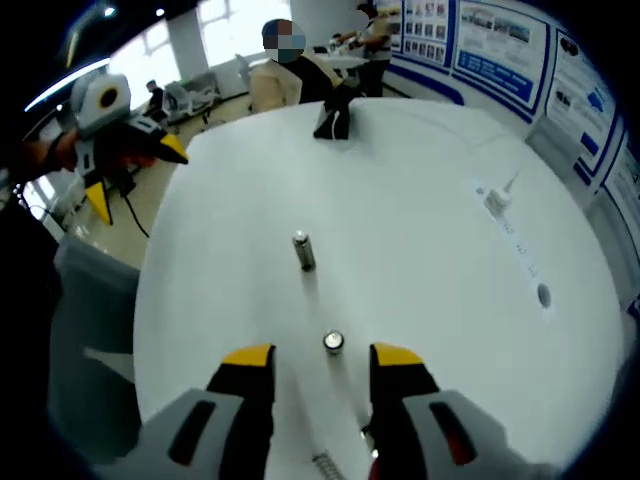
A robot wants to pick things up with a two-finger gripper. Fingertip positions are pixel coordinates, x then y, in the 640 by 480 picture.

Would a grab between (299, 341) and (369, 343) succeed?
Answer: Yes

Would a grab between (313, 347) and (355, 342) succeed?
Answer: Yes

